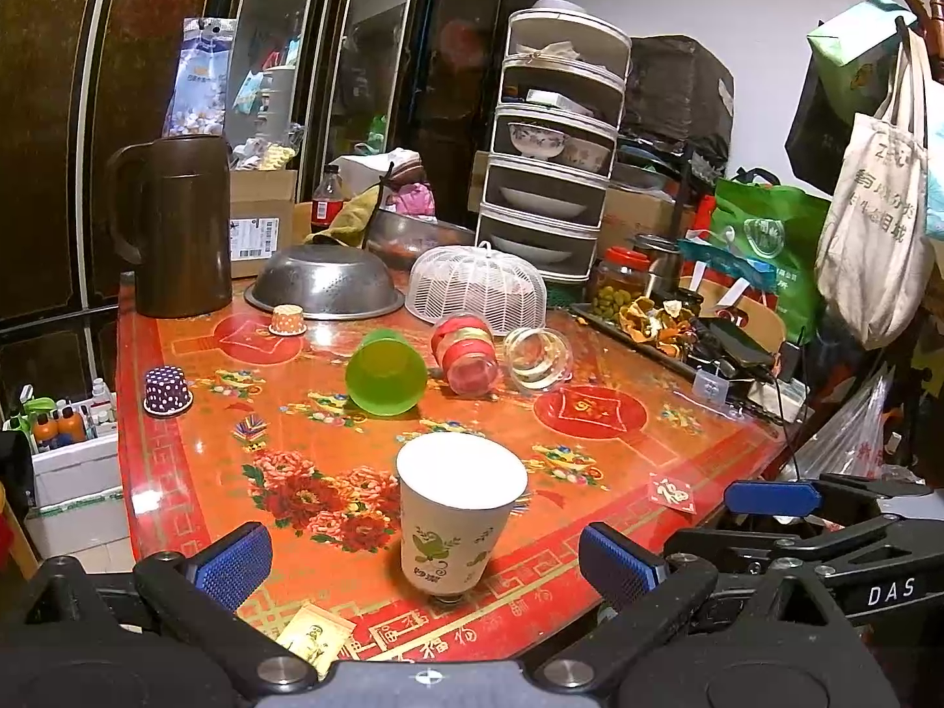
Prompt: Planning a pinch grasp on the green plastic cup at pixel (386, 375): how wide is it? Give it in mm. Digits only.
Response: 77

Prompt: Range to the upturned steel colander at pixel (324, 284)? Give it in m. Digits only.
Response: 0.662

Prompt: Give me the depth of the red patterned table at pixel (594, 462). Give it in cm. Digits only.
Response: 43.3

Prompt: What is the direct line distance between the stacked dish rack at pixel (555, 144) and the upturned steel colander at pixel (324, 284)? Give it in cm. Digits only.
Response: 45.7

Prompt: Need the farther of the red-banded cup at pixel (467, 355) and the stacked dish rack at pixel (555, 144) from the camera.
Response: stacked dish rack

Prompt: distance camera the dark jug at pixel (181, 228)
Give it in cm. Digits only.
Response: 55.9

